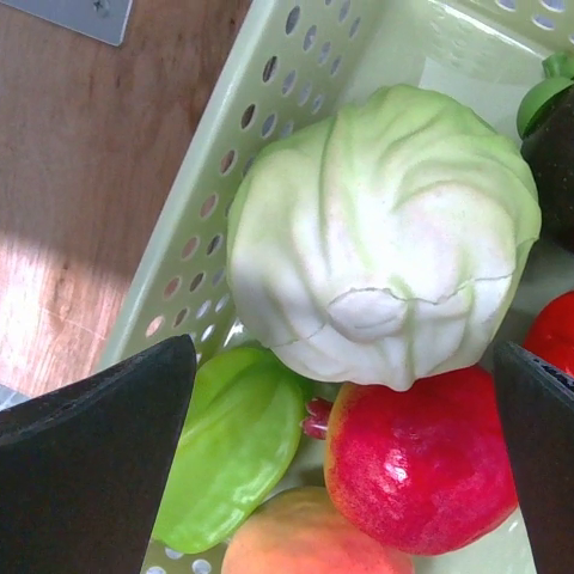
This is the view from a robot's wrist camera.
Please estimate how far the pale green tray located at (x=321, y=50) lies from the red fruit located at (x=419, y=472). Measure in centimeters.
about 14.1 cm
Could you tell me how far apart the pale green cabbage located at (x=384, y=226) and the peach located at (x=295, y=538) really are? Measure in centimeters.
about 12.6 cm
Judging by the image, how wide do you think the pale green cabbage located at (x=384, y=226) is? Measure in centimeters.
about 7.6 cm
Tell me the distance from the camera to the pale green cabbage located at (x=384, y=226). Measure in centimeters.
about 12.0 cm
